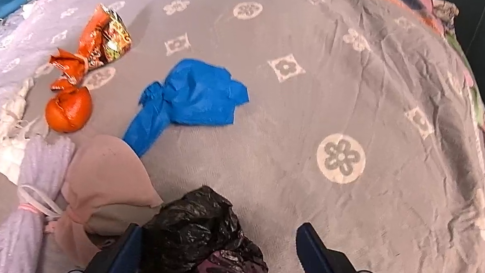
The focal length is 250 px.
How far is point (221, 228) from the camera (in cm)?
12.5
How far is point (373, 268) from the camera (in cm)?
13.9
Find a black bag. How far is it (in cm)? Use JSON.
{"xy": [202, 262], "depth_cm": 11.2}
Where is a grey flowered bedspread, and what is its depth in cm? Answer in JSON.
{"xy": [363, 90], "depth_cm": 23.1}
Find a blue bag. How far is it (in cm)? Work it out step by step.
Position in the image: (191, 95)
Endpoints: (133, 118), (238, 80)
Size in the image = sqrt((238 - 133)^2 + (118 - 80)^2) = 112 px
True size ≈ 10.3 cm
Distance from the camera = focal length * true size / size in the image = 250 * 10.3 / 112 = 23.0 cm
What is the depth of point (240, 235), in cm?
13.0
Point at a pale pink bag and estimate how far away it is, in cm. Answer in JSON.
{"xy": [109, 189], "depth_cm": 15.1}
